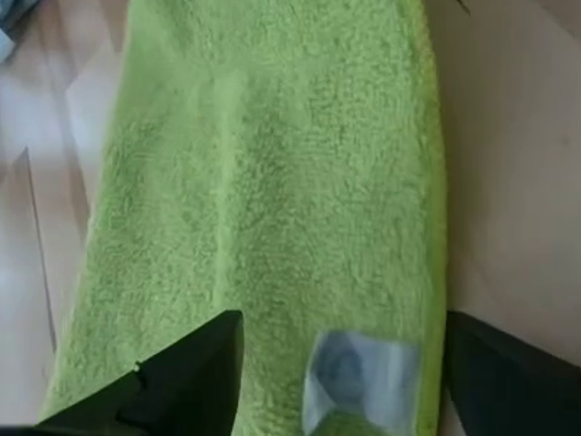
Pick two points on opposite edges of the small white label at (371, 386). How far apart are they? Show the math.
True span ≈ 2.9 cm
Opposite edges: (303, 381), (416, 390)
Span in the image = √((416 − 303)² + (390 − 381)²) = 113 px
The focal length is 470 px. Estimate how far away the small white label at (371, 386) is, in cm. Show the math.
Depth = focal length × true span / span in the image = 470 × 2.9 / 113 = 12.1 cm
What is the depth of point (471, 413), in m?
0.091
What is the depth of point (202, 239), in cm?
15.8
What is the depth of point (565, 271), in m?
0.102
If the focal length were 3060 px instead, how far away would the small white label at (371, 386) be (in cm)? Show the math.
Depth = focal length × true span / span in the image = 3060 × 2.9 / 113 = 78.5 cm
